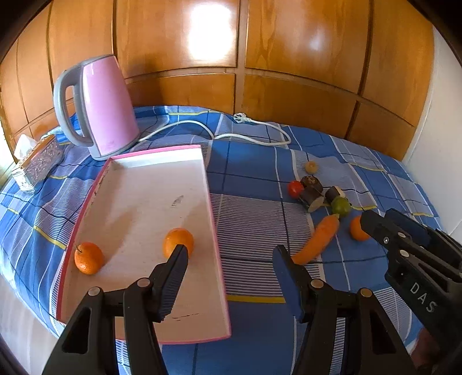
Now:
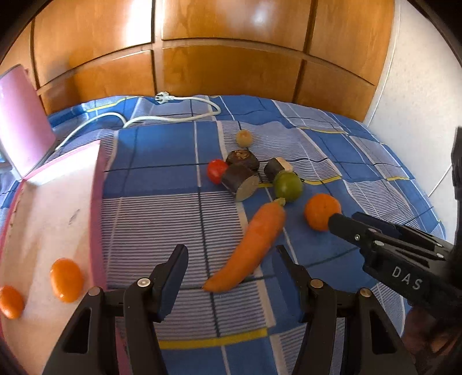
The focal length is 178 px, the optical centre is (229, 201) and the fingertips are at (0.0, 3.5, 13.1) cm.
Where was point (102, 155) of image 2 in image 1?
[203, 158]
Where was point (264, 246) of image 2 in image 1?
[325, 241]
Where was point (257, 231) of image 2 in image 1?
[323, 231]
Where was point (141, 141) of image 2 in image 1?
[232, 154]
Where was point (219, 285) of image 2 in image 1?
[298, 261]
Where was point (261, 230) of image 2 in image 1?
[325, 230]
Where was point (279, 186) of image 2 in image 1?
[335, 206]
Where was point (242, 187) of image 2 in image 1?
[313, 203]
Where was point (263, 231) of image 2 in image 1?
[326, 231]
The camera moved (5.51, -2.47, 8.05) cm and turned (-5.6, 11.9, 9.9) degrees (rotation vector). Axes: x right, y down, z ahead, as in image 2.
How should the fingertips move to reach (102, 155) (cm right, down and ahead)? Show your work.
Match in image 1: (203, 158)
Lens distortion: too large to triangulate
Depth ≈ 19.5 cm
Right of the camera ≈ -17.7 cm
Down from the camera ≈ -6.4 cm
From the fingertips = (right, down, depth) - fingertips = (-17.7, -6.4, 19.5) - (0.0, 3.5, 13.1) = (-17.7, -9.9, 6.4) cm
Is that point where the fingertips would close? no
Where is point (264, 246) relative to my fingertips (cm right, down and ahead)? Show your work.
Match in image 1: (325, 241)
Lens distortion: too large to triangulate
Depth ≈ 14.0 cm
Right of the camera ≈ 2.8 cm
Down from the camera ≈ 3.7 cm
From the fingertips = (right, down, depth) - fingertips = (2.8, 3.7, 14.0) - (0.0, 3.5, 13.1) = (2.8, 0.2, 0.9) cm
Is that point where the fingertips would close? maybe
